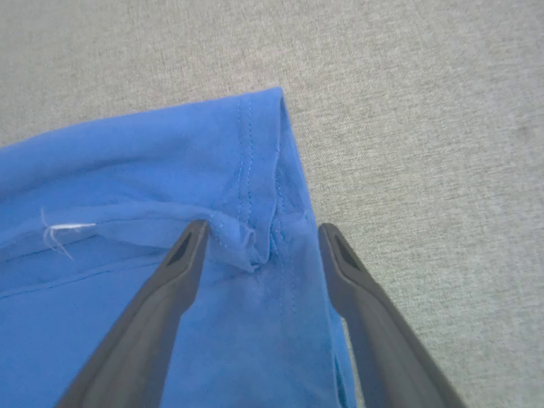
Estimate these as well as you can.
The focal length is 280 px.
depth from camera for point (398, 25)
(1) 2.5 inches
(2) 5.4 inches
(2) 5.4 inches
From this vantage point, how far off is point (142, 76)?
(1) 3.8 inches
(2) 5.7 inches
(2) 5.7 inches
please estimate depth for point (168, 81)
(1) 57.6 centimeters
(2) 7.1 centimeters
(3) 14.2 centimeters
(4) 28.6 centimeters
(3) 14.2 centimeters
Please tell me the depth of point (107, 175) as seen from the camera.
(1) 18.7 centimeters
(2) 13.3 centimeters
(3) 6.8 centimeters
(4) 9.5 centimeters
(2) 13.3 centimeters
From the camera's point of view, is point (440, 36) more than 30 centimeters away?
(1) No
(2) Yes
(1) No
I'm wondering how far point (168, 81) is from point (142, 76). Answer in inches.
0.6 inches
